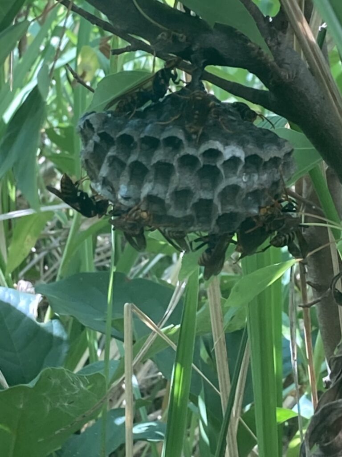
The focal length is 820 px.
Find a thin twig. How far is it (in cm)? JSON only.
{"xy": [307, 334], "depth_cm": 26.7}
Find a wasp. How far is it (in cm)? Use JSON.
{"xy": [146, 90], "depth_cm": 19.4}
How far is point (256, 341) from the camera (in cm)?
23.3
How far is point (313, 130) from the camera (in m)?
0.177
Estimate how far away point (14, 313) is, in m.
0.330
